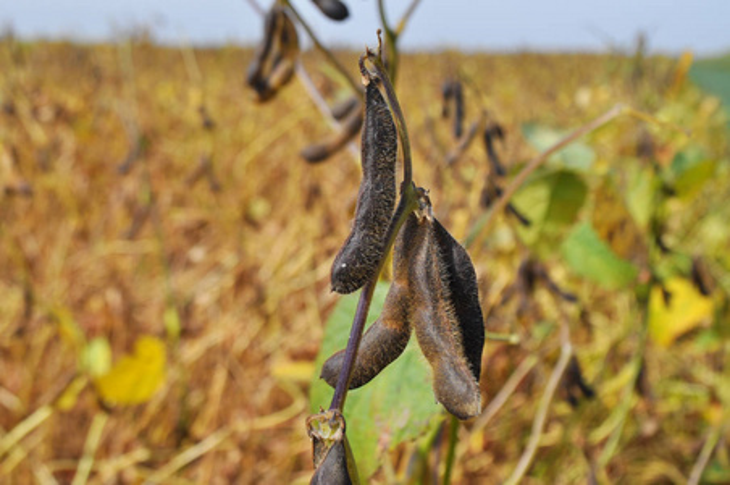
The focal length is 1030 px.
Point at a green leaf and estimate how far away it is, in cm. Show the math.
Location: (381, 396)
Edges: (348, 295), (394, 445)
Size in pixels = √((394 − 348)² + (445 − 295)²) = 157 px
True size ≈ 4.3 cm
Distance from the camera = focal length × true size ÷ size in pixels = 1030 × 4.3 ÷ 157 = 28.2 cm
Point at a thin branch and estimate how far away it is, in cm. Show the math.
Location: (535, 165)
Edges: (464, 243), (619, 104)
Size in pixels = √((619 − 464)² + (243 − 104)²) = 208 px
True size ≈ 6.5 cm
Distance from the camera = focal length × true size ÷ size in pixels = 1030 × 6.5 ÷ 208 = 32.2 cm
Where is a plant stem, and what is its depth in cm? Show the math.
Location: (369, 296)
Edges: (331, 409), (411, 185)
Size in pixels = √((411 − 331)² + (409 − 185)²) = 238 px
True size ≈ 4.7 cm
Distance from the camera = focal length × true size ÷ size in pixels = 1030 × 4.7 ÷ 238 = 20.3 cm
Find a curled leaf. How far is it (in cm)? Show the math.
Location: (134, 374)
Edges: (105, 401), (163, 346)
Size in pixels = √((163 − 105)² + (401 − 346)²) = 80 px
True size ≈ 4.3 cm
Distance from the camera = focal length × true size ÷ size in pixels = 1030 × 4.3 ÷ 80 = 55.4 cm
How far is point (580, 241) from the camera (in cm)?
45.8
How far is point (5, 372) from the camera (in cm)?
64.1
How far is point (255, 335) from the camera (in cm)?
71.2
